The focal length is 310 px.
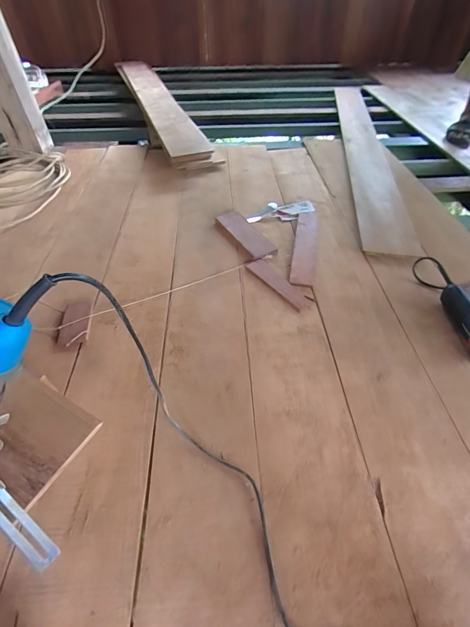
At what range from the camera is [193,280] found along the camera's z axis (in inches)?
34.41

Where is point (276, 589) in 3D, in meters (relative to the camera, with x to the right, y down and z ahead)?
(0.061, 0.399, 0.452)

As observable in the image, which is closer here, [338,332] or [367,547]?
[367,547]

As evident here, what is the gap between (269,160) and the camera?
1.403m

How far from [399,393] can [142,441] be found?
0.520 m

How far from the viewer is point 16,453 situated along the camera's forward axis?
0.487 m

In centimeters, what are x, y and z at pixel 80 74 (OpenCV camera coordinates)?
(-104.9, -161.5, 212.2)

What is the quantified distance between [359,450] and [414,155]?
4.508 feet

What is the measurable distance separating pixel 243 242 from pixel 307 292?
0.268m

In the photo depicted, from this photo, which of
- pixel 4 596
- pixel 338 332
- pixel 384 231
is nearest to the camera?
pixel 4 596

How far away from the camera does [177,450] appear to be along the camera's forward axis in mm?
572

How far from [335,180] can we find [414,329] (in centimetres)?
73.5

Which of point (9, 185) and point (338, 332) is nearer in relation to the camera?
point (338, 332)

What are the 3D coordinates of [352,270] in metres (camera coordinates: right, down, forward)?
(0.339, -0.124, 0.900)

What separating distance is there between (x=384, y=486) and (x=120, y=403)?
0.506 m

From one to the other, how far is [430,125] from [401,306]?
4.399 ft

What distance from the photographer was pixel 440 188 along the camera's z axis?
3.980ft

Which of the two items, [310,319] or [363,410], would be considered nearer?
[363,410]

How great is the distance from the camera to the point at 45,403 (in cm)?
54.4

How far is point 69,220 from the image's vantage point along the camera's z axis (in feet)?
3.480

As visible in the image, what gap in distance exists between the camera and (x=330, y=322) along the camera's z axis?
76.4 cm

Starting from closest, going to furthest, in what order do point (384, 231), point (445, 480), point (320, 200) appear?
point (445, 480)
point (384, 231)
point (320, 200)

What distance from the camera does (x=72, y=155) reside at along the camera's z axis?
4.831ft
